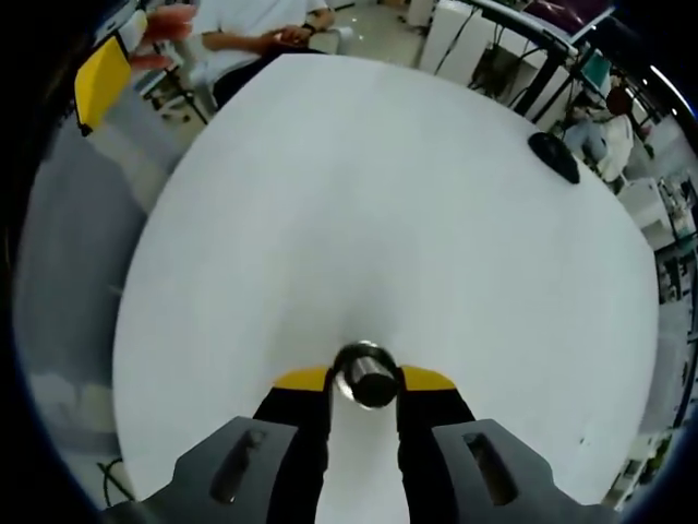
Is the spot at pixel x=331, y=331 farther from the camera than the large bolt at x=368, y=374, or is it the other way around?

The spot at pixel x=331, y=331

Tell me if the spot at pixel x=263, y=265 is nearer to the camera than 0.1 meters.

No

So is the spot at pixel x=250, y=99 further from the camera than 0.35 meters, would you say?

No

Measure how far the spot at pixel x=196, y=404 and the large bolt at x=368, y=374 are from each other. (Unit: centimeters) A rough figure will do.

About 15 centimeters

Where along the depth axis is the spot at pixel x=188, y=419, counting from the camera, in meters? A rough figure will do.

About 0.12 meters

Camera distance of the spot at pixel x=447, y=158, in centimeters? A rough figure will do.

About 20 centimeters

